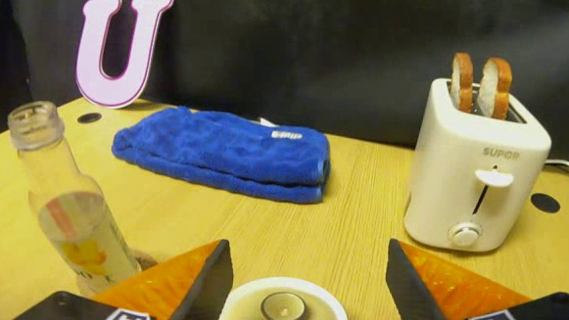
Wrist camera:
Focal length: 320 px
Q1. Nearer to camera: the spot at pixel column 147, row 205, or the spot at pixel column 370, row 250?
A1. the spot at pixel column 370, row 250

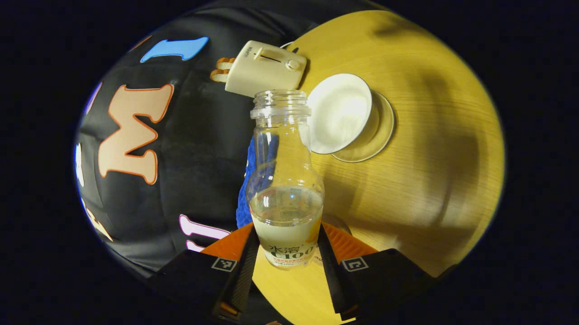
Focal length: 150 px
Q2. Nearer to camera: the spot at pixel column 277, row 237, or the spot at pixel column 365, row 238?
A2. the spot at pixel column 277, row 237

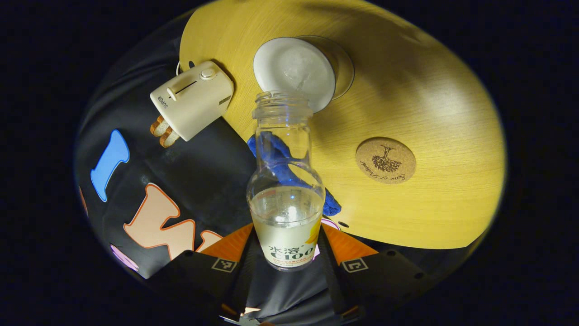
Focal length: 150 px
Q3. Nearer to camera: the spot at pixel column 339, row 246, or the spot at pixel column 322, row 234?
A3. the spot at pixel column 339, row 246

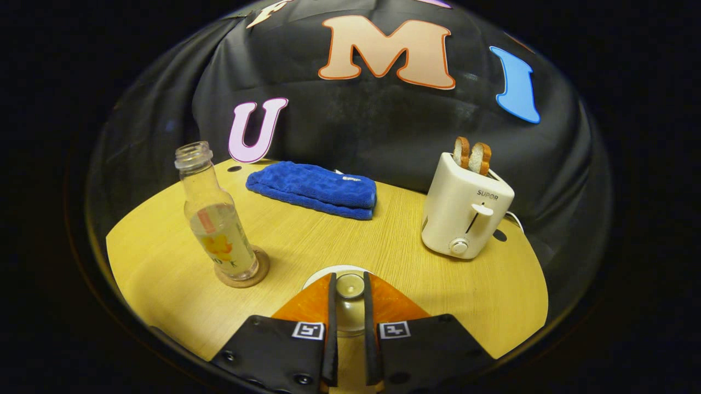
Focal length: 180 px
Q4. Nearer to camera: the spot at pixel column 375, row 156, or the spot at pixel column 456, row 195?
A4. the spot at pixel column 456, row 195

